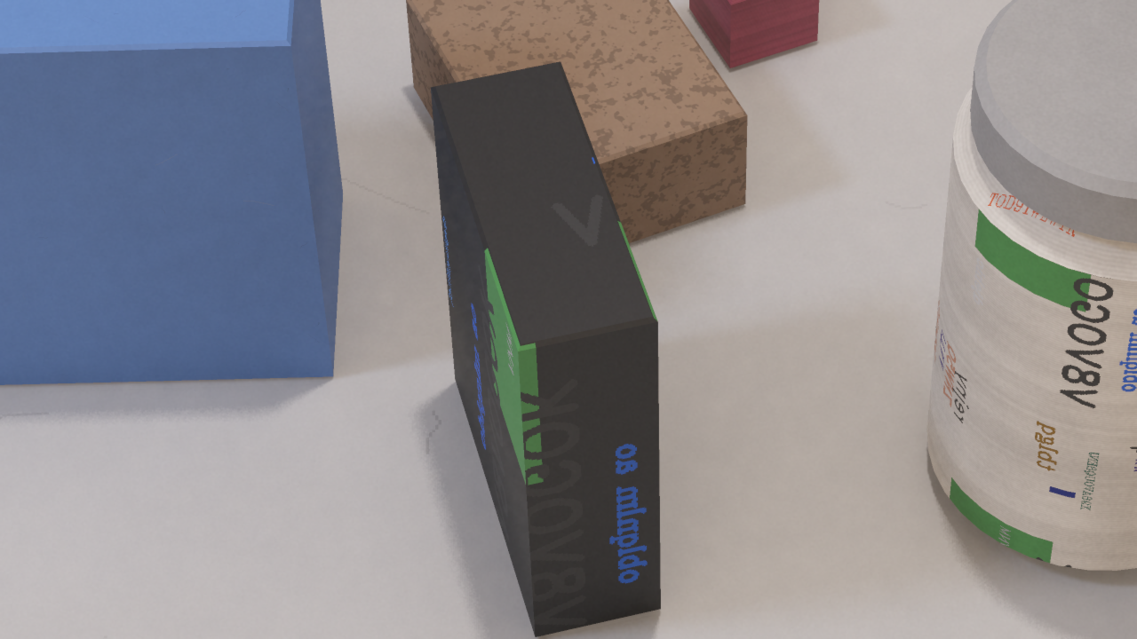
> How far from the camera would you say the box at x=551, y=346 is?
approx. 55.5 cm
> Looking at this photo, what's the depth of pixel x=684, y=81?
approx. 68.1 cm
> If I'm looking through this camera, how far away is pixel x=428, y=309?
approx. 67.8 cm
